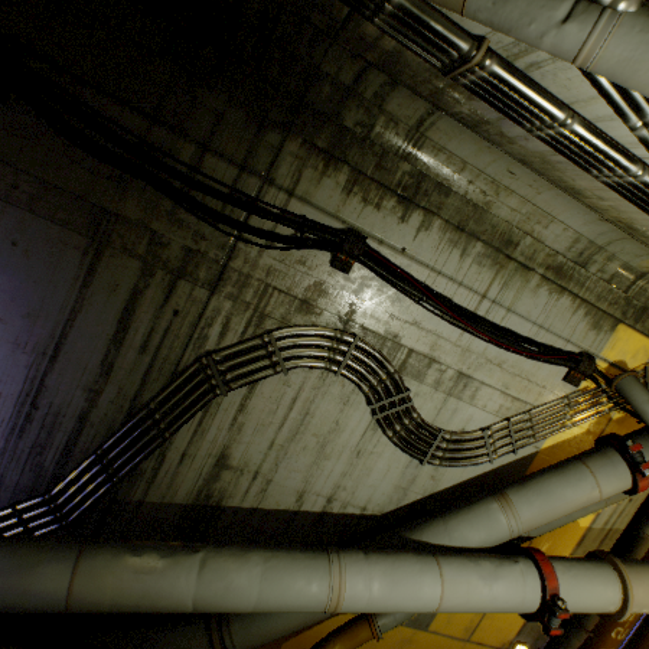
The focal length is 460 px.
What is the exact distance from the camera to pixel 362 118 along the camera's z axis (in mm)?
3967

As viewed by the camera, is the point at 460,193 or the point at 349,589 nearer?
the point at 349,589

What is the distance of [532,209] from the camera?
440 cm

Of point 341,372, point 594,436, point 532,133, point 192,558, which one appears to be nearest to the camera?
point 532,133

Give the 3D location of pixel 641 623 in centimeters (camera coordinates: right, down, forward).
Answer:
(482, 454, 692)

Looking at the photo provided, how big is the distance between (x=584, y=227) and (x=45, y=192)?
4881mm

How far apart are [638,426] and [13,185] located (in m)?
6.96

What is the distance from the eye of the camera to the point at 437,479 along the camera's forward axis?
5.26 metres

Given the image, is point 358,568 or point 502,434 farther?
point 502,434

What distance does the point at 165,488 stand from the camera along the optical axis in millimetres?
4765

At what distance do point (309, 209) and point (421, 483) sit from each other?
10.8 feet

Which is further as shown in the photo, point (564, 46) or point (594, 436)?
point (594, 436)

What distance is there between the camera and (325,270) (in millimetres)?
4350

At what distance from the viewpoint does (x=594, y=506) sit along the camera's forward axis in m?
5.23

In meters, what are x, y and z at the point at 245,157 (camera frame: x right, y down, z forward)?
(-0.66, -1.43, 3.96)

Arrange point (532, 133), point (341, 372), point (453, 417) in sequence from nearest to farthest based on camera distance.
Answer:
point (532, 133), point (341, 372), point (453, 417)

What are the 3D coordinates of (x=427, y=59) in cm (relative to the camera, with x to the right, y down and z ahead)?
(61, -156, 265)

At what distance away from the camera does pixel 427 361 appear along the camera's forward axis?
4.80m

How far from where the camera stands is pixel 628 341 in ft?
16.8

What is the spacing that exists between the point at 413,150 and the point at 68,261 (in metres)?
3.15

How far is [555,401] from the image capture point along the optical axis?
5130mm

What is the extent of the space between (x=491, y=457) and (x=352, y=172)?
3.47m

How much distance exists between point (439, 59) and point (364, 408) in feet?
10.9
